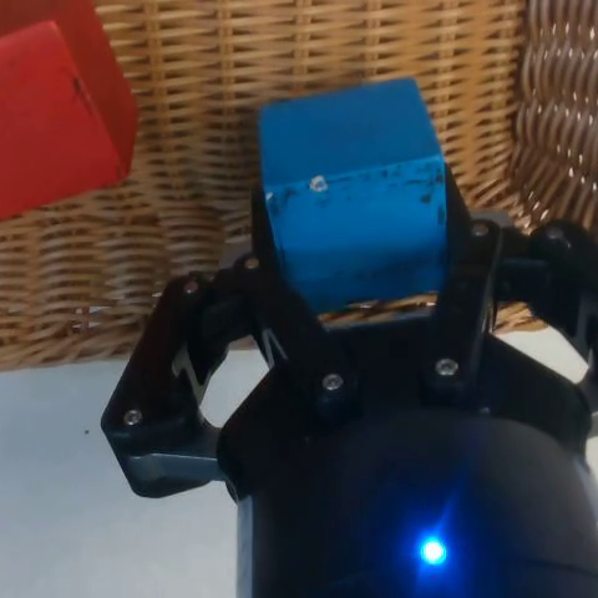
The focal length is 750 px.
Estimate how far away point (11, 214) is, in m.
0.232
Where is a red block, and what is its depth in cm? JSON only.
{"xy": [13, 87], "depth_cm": 20.6}
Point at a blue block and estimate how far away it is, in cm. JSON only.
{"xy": [328, 218], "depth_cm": 18.9}
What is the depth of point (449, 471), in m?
0.110
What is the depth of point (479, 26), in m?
0.258
